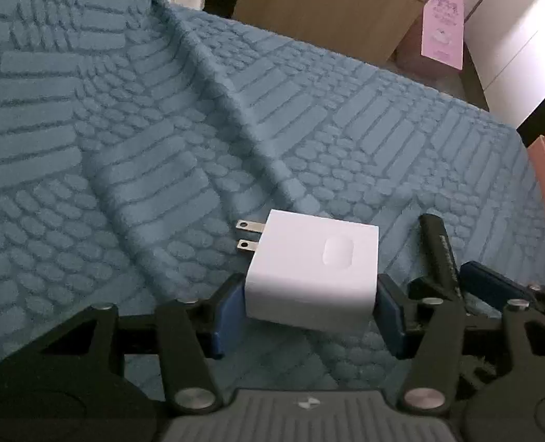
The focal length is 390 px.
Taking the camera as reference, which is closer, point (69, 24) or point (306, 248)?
point (306, 248)

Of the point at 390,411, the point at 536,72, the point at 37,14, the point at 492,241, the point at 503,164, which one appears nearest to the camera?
the point at 390,411

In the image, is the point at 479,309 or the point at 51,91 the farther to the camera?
the point at 479,309

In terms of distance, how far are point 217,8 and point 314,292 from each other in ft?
3.036

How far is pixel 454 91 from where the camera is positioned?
3.463ft

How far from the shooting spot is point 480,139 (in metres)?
0.297

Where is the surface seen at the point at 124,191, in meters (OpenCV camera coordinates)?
(-0.077, -0.014, 0.193)

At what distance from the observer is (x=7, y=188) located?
15.3 cm

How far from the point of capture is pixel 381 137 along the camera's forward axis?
0.856 feet

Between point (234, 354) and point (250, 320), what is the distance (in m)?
0.018

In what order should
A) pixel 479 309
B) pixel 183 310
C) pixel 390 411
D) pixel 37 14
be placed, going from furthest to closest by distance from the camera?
pixel 479 309 > pixel 37 14 > pixel 183 310 > pixel 390 411

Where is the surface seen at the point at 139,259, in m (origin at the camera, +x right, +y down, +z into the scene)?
(-0.063, 0.019, 0.178)

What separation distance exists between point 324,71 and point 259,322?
0.195 meters

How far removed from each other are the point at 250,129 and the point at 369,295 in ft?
0.438

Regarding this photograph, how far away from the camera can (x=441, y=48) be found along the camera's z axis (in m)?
0.949

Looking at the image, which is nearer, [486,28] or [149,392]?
[149,392]

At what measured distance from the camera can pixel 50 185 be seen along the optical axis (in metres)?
0.178

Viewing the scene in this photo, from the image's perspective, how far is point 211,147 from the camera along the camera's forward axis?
0.222 meters

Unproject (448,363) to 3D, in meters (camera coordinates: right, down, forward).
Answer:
(0.035, 0.030, 0.070)

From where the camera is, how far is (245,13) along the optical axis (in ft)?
2.723

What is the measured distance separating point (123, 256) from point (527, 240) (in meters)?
0.277

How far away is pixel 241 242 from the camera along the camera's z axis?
0.194 metres

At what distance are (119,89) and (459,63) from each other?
3.423 ft
